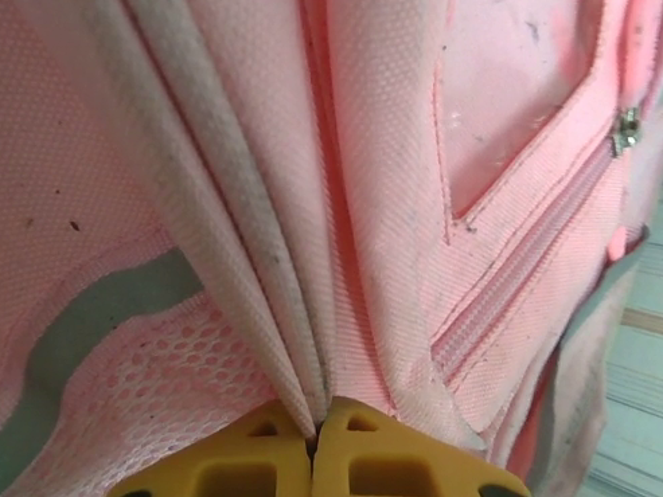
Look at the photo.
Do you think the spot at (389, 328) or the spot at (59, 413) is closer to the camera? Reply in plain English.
That's the spot at (59, 413).
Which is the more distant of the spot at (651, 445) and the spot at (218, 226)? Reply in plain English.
The spot at (651, 445) is more distant.
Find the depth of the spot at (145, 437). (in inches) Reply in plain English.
Roughly 3.5 in from the viewpoint.
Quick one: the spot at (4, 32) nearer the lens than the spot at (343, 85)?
Yep
